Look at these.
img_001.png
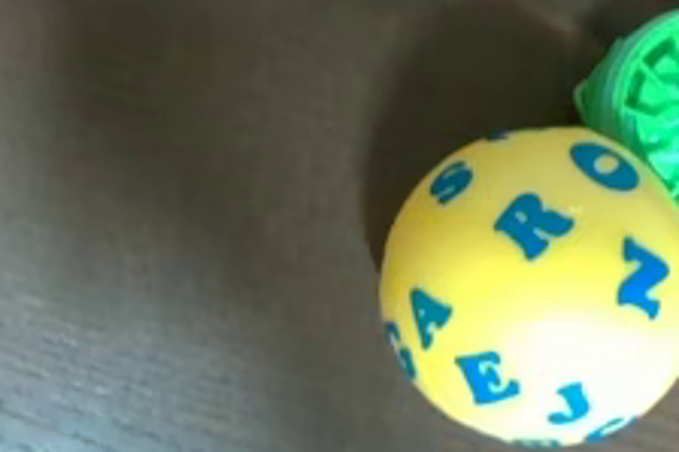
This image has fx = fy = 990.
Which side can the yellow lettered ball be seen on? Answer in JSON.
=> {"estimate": "right"}
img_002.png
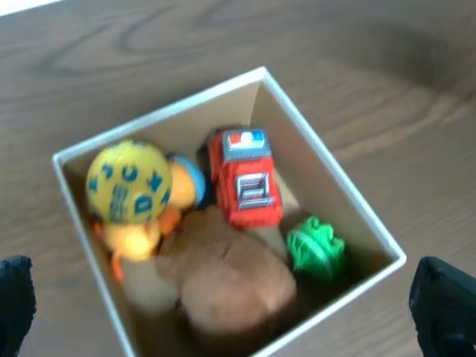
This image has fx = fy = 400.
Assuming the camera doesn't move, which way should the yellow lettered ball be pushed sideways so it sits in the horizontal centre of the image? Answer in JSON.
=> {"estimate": "right"}
